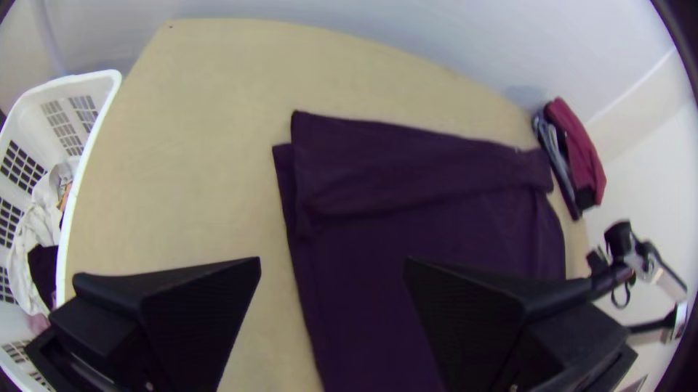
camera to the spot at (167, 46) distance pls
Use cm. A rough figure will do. Approx. 29 centimeters
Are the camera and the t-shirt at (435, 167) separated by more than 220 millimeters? Yes
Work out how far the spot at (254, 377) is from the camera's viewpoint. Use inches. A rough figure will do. Approx. 7 inches
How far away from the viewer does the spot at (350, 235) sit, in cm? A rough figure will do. Approx. 26 centimeters
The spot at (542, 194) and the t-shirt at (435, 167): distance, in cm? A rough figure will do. Approx. 34 centimeters
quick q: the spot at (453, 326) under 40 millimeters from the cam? No
